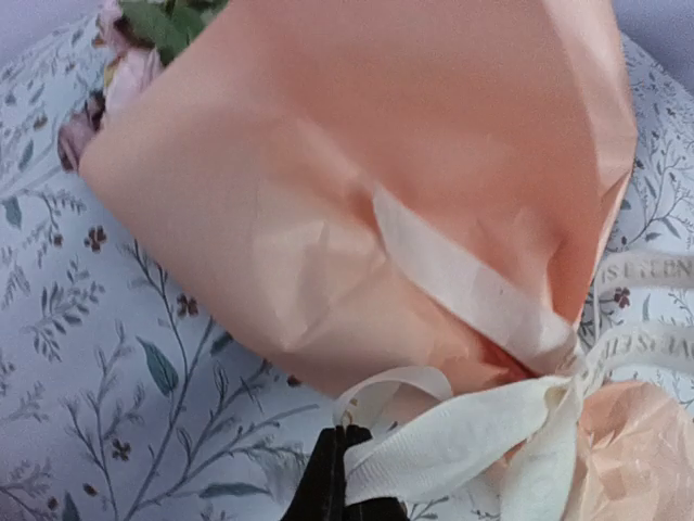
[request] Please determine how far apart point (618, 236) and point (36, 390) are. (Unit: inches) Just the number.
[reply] 16.5
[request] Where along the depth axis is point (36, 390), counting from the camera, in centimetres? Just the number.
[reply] 15.9
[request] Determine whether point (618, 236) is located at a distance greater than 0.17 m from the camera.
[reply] yes
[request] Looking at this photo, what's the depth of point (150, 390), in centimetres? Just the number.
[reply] 17.0
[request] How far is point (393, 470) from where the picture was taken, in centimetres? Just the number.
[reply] 6.6
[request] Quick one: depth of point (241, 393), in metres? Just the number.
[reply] 0.175
